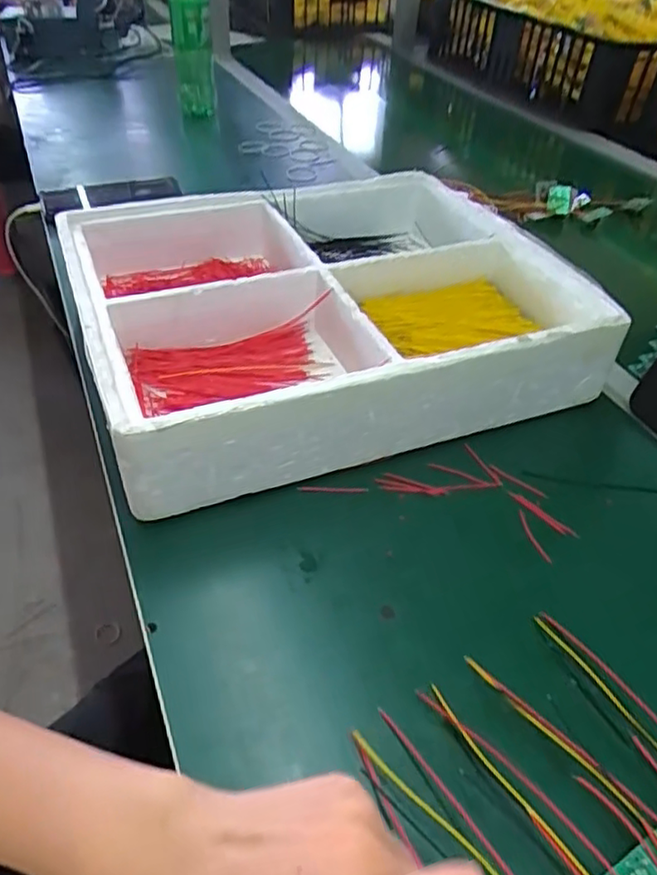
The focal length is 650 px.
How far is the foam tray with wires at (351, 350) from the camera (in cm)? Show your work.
Endpoints: (111, 447), (623, 310)
Actual size: about 45.2 cm
Size in the image = sqrt((623 - 111)^2 + (447 - 310)^2) = 530 px
Distance from the camera = focal length * actual size / size in the image = 650 * 45.2 / 530 = 55.4 cm
